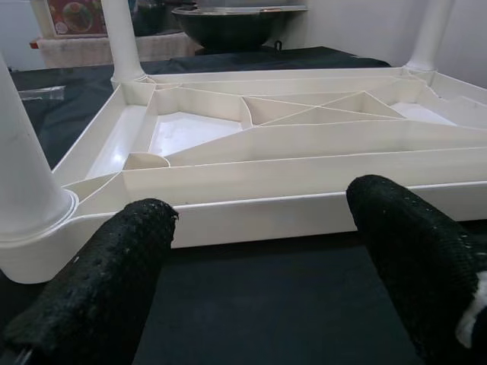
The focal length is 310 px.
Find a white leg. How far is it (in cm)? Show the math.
Position in the image: (437, 15)
Endpoints: (420, 30), (442, 38)
Size in the image = sqrt((442 - 420)**2 + (38 - 30)**2) = 23 px
True size ~ 3.4 cm
Depth = focal length * true size / size in the image = 310 * 3.4 / 23 = 45.8 cm
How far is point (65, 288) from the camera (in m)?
0.057
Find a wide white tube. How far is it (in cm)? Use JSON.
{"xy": [129, 71], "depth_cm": 43.2}
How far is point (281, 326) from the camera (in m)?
0.158
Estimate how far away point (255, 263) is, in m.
0.192
